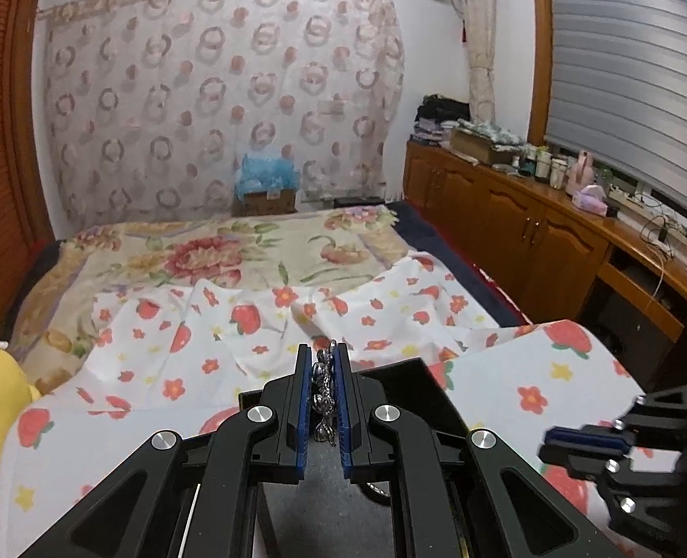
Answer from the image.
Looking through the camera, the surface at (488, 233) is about 5 feet away.
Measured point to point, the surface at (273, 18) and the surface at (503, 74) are 5 feet apart.
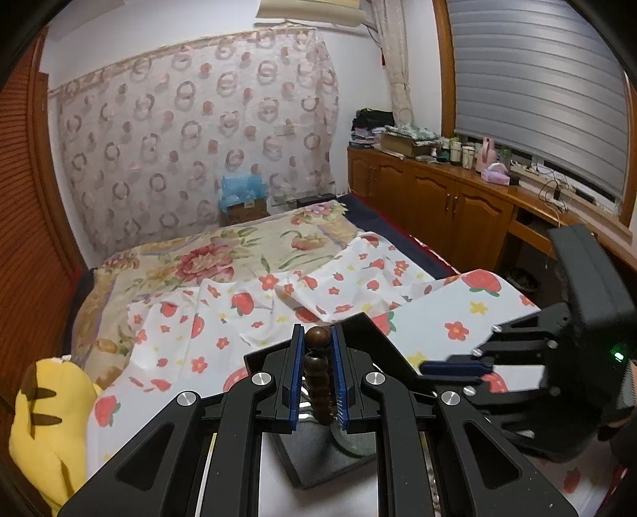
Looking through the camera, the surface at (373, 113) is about 6 feet away.
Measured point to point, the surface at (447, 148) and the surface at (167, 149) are 7 feet apart.
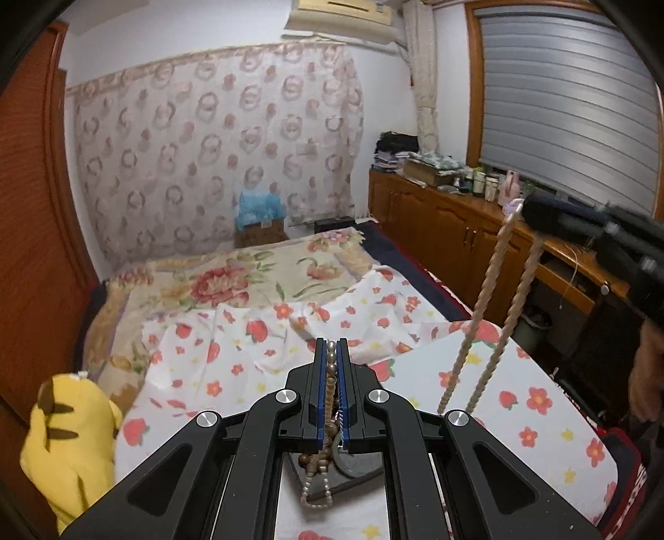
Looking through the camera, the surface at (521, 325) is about 4 feet away.
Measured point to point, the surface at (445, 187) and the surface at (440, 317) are 3 feet apart.
